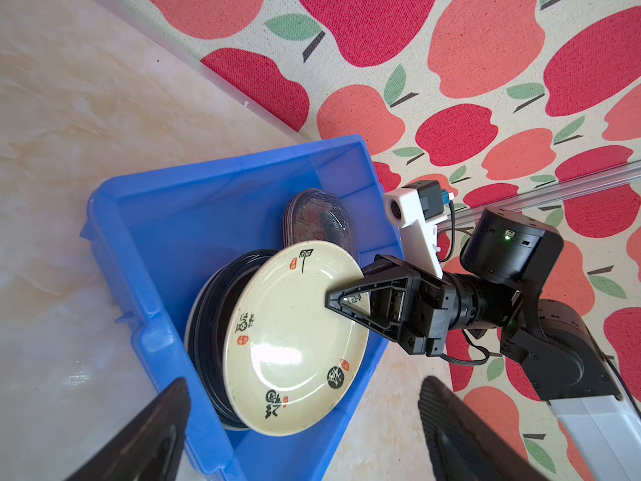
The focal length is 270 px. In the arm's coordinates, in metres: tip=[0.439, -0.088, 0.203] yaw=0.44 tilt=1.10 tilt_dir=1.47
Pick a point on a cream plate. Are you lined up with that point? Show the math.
Cream plate: pixel (289, 345)
Spot straight below the gripper: (133, 374)
Offset right in the picture ≈ 0.099 m
Offset up in the picture ≈ 0.021 m
Picture right, in the arm's axes = (cos(yaw), sin(yaw)) = (cos(0.44), sin(0.44)) = (0.905, 0.426)
Picture up, in the arm's axes = (-sin(yaw), cos(yaw)) = (-0.426, 0.905)
Move = offset right * picture right + offset up * picture up = 0.099 * (0.905, 0.426) + 0.021 * (-0.426, 0.905) = (0.081, 0.061) m
Target = tip + move = (0.439, -0.088) + (0.081, 0.061) = (0.520, -0.027) m
Distance to move = sqrt(0.081^2 + 0.061^2) = 0.101 m
Lined up (within 0.02 m)? 0.101 >= 0.02, so no
